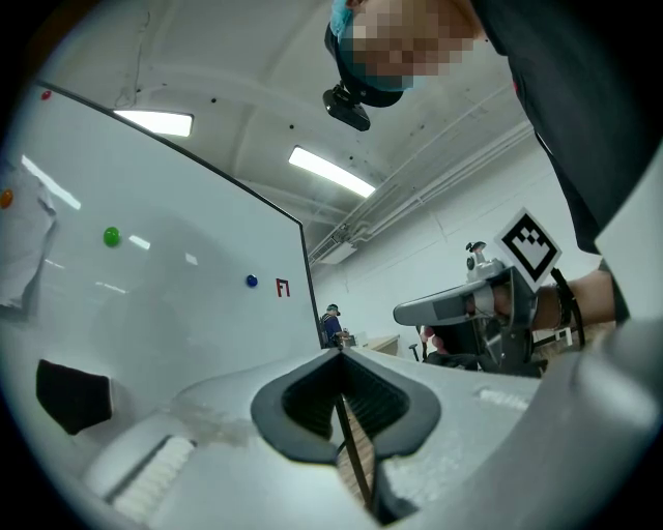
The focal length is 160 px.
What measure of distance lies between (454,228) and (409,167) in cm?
131.1

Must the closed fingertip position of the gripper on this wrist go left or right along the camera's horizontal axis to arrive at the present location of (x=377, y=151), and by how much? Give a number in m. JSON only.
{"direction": "right", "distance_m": 0.627}

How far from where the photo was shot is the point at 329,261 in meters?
3.993

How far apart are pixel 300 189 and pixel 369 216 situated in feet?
4.778

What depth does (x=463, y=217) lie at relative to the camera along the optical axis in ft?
7.242

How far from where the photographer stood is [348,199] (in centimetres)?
287.5

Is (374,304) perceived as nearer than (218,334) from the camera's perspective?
No

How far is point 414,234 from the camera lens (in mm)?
2868

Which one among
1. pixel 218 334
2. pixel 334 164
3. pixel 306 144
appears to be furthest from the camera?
pixel 306 144

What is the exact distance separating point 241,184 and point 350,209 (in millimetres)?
2971

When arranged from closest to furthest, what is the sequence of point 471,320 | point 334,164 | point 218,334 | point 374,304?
1. point 471,320
2. point 218,334
3. point 334,164
4. point 374,304

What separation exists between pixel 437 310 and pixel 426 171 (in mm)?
3041

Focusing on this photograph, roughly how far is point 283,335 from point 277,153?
243.3 cm

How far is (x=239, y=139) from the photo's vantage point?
1.524 metres

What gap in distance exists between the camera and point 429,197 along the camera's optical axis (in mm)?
2377

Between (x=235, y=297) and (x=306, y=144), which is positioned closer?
(x=235, y=297)

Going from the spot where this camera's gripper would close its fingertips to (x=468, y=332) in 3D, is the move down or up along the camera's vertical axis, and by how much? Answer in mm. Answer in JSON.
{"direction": "down", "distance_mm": 22}

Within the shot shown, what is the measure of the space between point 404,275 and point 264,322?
3047 mm

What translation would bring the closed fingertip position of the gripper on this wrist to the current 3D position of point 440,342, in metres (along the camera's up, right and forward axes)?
(-0.040, 0.123, 0.051)

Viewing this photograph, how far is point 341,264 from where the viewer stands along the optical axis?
13.668 ft

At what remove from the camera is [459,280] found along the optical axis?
7.305ft

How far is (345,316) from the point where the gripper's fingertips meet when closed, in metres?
3.970

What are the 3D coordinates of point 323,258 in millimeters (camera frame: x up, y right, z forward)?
(210, -274, 3774)

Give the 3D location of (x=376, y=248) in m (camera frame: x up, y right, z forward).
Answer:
(0.410, 0.946, 3.476)

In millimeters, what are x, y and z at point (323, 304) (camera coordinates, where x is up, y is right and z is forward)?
(-1107, -328, 4449)

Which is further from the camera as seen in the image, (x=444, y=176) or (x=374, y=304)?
(x=374, y=304)

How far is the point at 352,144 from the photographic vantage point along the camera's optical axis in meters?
1.859
